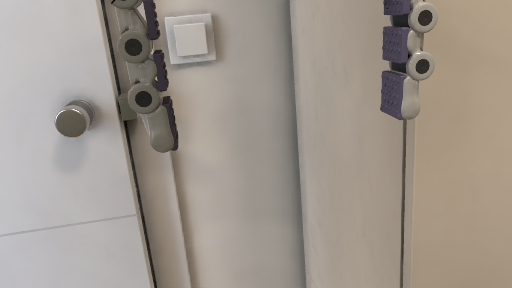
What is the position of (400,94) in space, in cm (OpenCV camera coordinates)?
(7.6, -2.6, 22.4)

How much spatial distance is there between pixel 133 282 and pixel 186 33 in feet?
1.571

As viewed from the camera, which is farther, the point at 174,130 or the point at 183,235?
the point at 183,235

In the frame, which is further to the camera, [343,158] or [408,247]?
[343,158]

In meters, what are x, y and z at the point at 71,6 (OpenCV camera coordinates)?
(-0.287, -0.214, 0.667)

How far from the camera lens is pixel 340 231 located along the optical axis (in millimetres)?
654

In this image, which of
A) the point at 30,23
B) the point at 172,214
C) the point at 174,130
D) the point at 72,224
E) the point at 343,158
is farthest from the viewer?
the point at 172,214

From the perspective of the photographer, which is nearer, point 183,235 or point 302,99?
point 302,99

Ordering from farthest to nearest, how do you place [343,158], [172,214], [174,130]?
[172,214] → [343,158] → [174,130]

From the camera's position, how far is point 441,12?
14.48 inches

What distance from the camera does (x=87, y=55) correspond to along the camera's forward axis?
69.1 centimetres

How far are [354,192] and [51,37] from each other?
520 mm

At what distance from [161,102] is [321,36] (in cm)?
45.4

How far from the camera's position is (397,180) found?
1.446ft

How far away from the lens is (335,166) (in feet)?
2.085

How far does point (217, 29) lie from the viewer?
2.510 feet

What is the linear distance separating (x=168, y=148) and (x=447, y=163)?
30.5cm

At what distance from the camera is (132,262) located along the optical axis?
2.661ft

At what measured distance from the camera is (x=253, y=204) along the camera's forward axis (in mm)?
877

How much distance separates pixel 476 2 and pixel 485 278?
28.9 centimetres

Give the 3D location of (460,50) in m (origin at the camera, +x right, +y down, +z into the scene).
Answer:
(0.182, -0.083, 0.381)

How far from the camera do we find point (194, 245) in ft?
2.892

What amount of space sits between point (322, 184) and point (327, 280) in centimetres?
18.5
